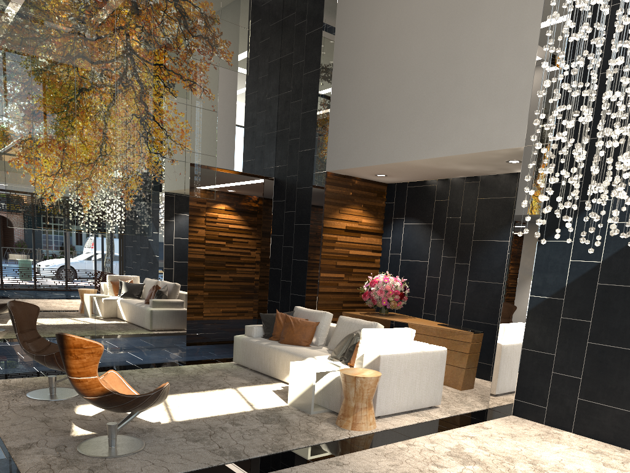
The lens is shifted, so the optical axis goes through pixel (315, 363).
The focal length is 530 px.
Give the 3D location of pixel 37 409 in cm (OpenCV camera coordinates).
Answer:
(-253, 42, 483)

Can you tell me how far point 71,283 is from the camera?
23.9ft

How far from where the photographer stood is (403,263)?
28.0 feet

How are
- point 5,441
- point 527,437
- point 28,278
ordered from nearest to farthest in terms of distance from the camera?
point 5,441 < point 527,437 < point 28,278

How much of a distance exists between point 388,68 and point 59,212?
4451mm

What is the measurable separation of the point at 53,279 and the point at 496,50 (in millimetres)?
6052

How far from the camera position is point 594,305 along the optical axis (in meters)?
5.02

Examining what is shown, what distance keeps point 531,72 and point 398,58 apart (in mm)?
1948

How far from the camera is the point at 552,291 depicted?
5327 mm

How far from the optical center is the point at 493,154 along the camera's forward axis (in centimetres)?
592

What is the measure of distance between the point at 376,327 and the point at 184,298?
3618 millimetres

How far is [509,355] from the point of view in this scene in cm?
575

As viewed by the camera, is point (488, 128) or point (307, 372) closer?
point (307, 372)

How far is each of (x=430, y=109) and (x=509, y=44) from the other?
1.08 m

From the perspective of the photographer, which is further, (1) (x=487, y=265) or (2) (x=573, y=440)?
(1) (x=487, y=265)

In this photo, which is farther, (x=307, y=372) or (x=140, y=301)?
(x=140, y=301)

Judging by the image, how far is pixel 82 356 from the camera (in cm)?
359

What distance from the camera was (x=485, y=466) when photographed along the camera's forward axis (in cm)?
421

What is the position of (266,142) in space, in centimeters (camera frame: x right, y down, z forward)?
(-80, -363, 870)

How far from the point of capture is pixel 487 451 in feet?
15.0

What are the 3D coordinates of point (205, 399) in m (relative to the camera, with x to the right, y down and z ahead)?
(-1.14, 0.37, 5.55)

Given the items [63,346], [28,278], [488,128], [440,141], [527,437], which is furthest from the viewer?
[28,278]

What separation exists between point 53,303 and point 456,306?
565 centimetres
